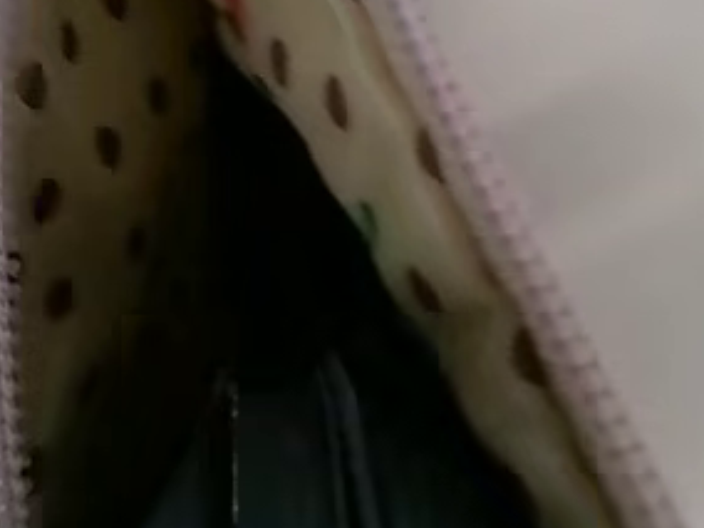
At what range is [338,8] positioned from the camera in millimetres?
69

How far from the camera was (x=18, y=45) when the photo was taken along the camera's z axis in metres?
0.071

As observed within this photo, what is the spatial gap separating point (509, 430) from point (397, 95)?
0.023m

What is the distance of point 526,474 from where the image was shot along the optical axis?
0.215ft

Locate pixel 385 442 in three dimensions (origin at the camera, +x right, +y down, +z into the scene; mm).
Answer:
(2, 12, 68)

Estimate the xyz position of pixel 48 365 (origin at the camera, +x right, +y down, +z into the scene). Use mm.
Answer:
(-23, 8, 71)

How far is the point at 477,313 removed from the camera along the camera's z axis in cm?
6.6

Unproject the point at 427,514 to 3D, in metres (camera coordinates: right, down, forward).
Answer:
(0.005, 0.016, 0.064)

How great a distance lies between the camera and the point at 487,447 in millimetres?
68

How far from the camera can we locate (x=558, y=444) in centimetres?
6.4

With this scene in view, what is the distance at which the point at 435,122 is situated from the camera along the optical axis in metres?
0.065

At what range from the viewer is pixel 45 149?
0.073 m

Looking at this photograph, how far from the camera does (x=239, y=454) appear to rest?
67 millimetres
